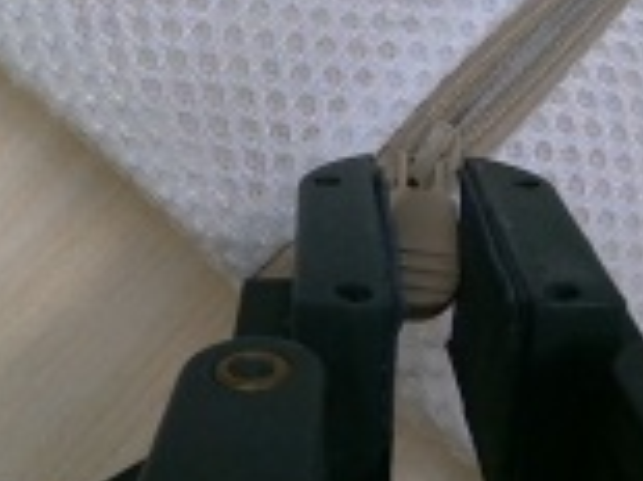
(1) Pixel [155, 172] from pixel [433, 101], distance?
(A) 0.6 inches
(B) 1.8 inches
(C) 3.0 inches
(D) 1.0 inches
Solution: B
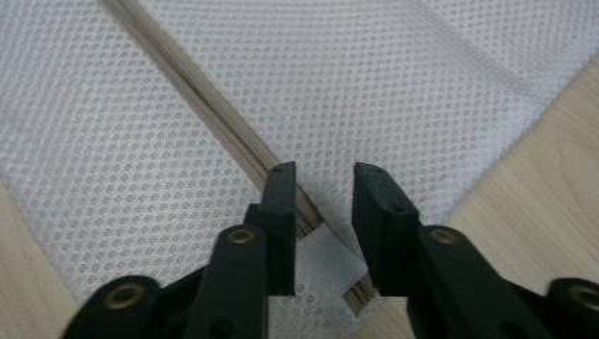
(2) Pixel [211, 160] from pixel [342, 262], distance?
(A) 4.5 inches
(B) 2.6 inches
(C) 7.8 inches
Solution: B
